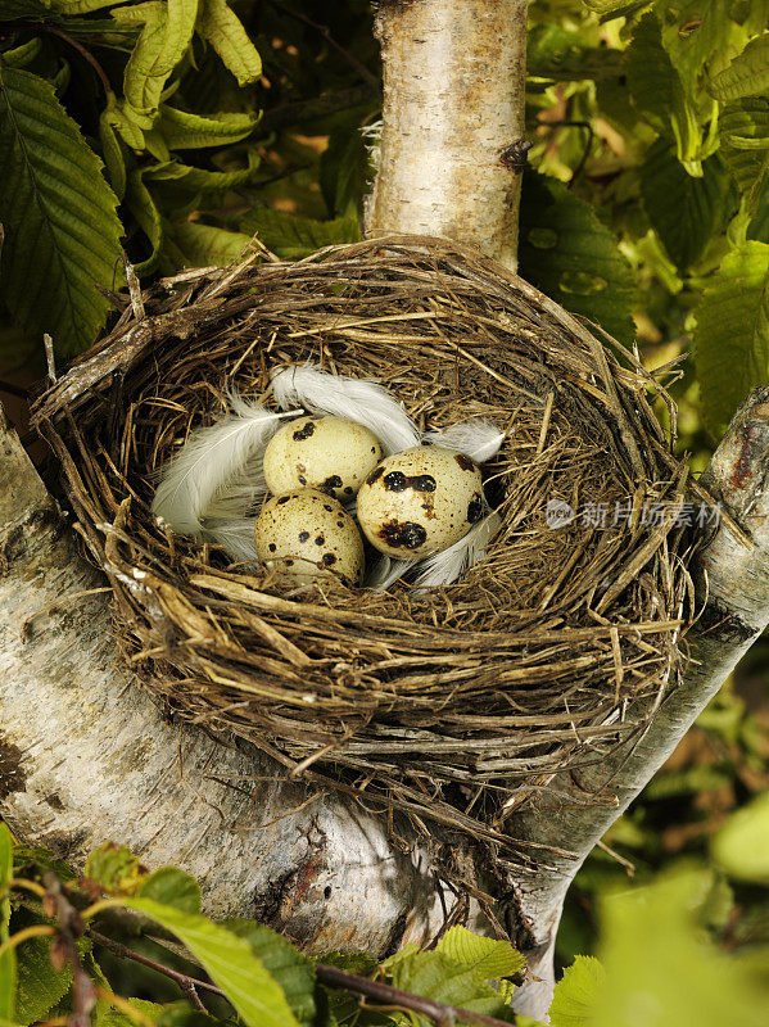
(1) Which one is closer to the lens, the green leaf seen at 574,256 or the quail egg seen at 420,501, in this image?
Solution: Should be the quail egg.
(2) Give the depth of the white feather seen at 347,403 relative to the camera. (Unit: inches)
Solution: Roughly 12.6 in from the viewpoint.
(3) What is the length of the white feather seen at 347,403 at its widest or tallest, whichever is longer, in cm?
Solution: Best guess, 4.3 cm.
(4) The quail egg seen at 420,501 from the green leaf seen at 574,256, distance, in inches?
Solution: Just about 3.8 in.
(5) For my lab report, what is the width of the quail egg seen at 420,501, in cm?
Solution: 2.7 cm
